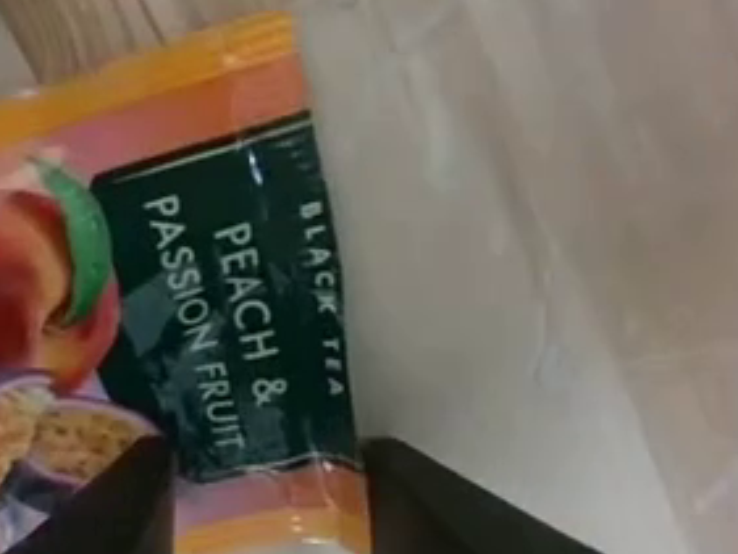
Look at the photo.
Input: Need depth of point 221,80 from the camera. Answer in millimetres.
Output: 88mm.
Input: From the camera, how far is point 137,397? Answer in millimetres.
Output: 99mm.
Input: depth of point 329,64
Answer in millimetres.
Output: 92mm.
Input: Where along the depth axis is point 416,232, counting from the camera? Answer in millimetres.
Output: 100mm.
Input: Work out how far point 353,400 is from the camera's viewpoint. Answer in millimetres.
Output: 106mm.
Input: How far into the scene is point 203,292, counting from the camera? Answer in millimetres.
Output: 95mm.
Input: How far is point 127,408 from where the picture was taken? Answer in millimetres.
Output: 99mm.
